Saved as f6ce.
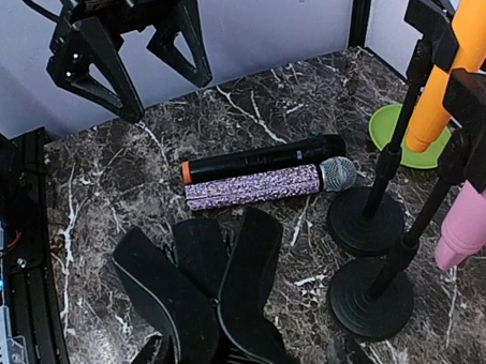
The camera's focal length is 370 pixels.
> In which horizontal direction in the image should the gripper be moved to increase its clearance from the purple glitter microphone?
left
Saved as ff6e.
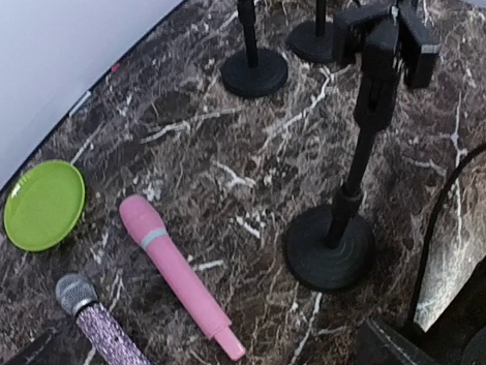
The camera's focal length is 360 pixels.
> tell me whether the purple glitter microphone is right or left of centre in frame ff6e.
left
